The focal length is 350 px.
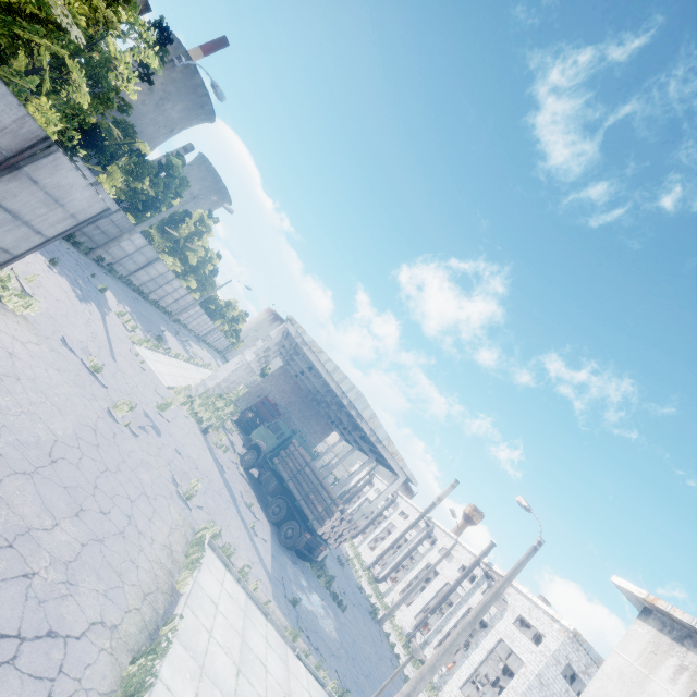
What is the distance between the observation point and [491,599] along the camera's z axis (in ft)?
42.2

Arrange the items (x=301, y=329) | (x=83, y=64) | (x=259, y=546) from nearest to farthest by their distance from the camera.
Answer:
(x=83, y=64) < (x=259, y=546) < (x=301, y=329)

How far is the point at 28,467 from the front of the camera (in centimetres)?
632

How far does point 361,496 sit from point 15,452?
73600 mm

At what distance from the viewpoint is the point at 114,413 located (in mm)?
10938

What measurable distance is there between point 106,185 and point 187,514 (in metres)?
24.6

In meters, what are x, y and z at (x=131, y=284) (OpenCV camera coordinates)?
(-20.34, -5.96, 32.62)

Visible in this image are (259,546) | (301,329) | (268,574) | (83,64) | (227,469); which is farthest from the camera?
(301,329)

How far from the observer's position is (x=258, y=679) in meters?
8.16

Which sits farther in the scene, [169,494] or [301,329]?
[301,329]

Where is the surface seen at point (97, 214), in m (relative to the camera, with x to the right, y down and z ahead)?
(-7.55, -4.04, 10.48)

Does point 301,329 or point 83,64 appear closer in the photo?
point 83,64

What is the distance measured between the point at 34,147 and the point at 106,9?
4.68 meters

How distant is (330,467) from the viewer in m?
35.6

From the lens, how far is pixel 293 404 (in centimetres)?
4312

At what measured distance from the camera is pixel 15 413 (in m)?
7.00

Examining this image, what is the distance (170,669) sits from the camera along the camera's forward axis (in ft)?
19.9

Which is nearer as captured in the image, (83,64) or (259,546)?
(83,64)

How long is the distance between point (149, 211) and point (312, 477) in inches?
1014

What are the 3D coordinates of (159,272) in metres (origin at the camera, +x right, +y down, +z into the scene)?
(-18.69, -7.49, 34.47)

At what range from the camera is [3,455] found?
600 centimetres

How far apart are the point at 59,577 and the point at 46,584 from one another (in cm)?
27

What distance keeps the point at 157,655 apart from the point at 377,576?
4631cm
